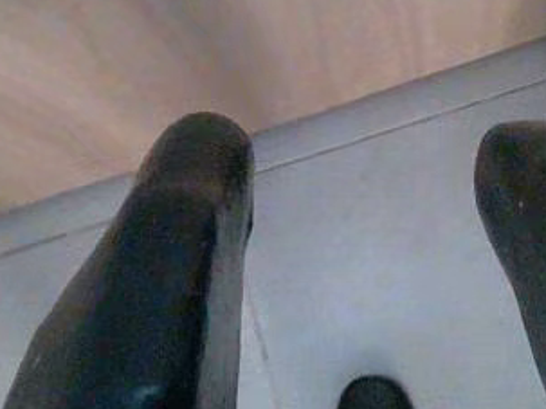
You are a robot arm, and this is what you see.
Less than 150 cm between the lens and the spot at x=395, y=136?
Yes

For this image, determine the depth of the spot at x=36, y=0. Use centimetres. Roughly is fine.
Around 33 cm.

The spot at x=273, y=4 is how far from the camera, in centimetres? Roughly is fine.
Approximately 38 cm.

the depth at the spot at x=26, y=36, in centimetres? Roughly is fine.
I'd estimate 35 cm.

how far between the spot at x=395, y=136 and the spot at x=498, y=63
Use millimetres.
Straight line: 111 mm.

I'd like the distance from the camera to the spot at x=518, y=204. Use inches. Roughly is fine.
3 in from the camera.

